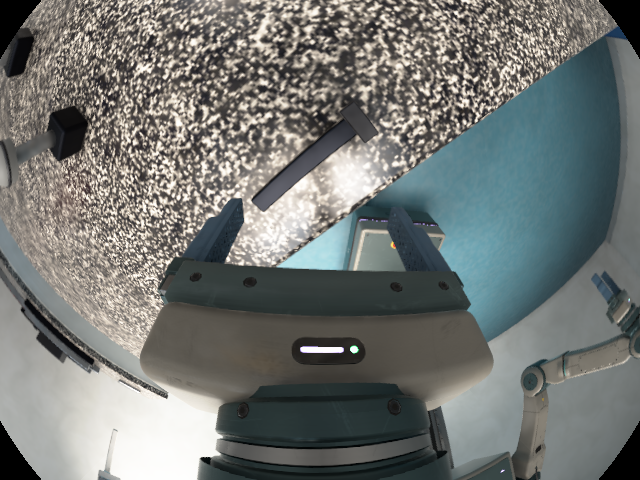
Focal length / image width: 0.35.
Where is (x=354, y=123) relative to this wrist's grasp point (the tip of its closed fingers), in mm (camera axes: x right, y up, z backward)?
(37, 99, -41)

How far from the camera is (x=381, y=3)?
136mm

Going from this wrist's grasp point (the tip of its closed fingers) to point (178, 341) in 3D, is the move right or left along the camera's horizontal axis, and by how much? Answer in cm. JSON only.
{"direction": "left", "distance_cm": 3.7}

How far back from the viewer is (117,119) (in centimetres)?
18.9

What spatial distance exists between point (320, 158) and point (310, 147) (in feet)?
0.06

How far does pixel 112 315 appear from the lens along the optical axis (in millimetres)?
485

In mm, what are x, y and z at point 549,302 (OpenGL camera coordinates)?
(3497, -952, -1967)

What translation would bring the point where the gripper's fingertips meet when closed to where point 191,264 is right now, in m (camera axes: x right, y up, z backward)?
(-0.047, -0.029, 0.088)

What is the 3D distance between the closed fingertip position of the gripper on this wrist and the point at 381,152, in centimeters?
14.2

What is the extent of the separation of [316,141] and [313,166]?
0.03m

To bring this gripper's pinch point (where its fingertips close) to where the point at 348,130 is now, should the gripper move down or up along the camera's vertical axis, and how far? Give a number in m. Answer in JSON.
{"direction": "up", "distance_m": 0.098}

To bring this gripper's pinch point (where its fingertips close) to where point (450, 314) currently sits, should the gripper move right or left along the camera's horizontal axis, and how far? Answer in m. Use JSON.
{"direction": "right", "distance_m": 0.046}

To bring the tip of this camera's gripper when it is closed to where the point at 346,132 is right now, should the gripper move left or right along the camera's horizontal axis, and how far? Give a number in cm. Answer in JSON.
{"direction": "right", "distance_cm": 3.1}

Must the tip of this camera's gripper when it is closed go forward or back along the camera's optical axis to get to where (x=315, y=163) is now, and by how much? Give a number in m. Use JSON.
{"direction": "forward", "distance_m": 0.078}

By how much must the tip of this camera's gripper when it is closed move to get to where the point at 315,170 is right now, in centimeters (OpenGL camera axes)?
(-0.3, 6.4, -9.8)

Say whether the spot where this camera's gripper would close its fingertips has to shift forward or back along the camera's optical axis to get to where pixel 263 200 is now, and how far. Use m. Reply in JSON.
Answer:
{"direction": "forward", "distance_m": 0.103}

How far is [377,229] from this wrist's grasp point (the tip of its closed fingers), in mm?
818

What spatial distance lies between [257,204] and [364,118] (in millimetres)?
162

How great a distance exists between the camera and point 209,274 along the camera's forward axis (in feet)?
0.23

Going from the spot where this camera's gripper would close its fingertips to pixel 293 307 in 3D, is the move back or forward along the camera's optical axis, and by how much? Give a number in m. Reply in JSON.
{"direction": "back", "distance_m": 0.099}
